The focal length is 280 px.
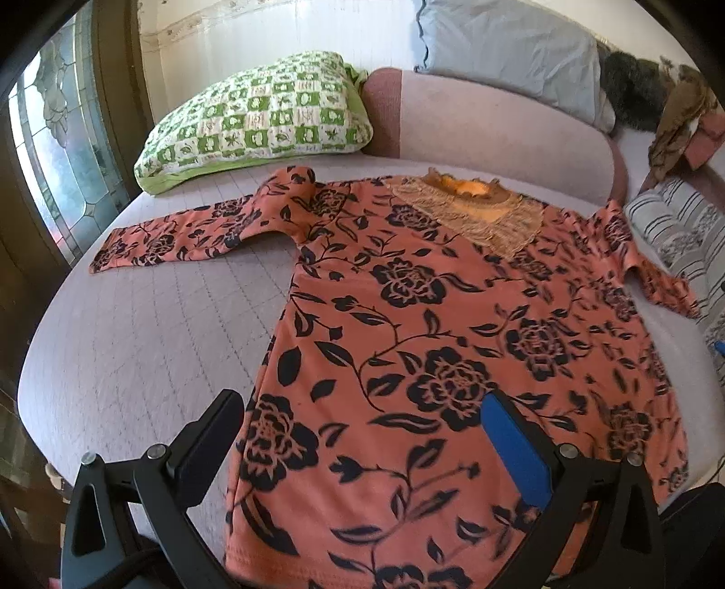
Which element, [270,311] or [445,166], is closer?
[270,311]

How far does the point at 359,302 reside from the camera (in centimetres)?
26.2

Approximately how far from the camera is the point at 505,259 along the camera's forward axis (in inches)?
12.55

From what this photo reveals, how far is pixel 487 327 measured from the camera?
247 millimetres

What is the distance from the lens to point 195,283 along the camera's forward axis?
0.941 feet

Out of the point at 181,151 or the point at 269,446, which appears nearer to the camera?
the point at 269,446

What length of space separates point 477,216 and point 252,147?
16.97 inches

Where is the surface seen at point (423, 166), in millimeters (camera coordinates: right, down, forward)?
(139, -316, 544)

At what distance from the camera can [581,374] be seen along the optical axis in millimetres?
205

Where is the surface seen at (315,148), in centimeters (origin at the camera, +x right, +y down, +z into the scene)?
(-8.9, -31.9, 47.9)

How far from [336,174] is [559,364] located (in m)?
0.471

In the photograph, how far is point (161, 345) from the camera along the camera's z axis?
229mm

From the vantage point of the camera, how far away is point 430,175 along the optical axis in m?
0.443

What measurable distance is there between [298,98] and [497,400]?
57.8cm

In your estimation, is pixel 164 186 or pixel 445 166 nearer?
pixel 164 186

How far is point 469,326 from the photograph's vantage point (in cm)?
24.7

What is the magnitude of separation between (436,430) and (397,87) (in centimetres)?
70.3
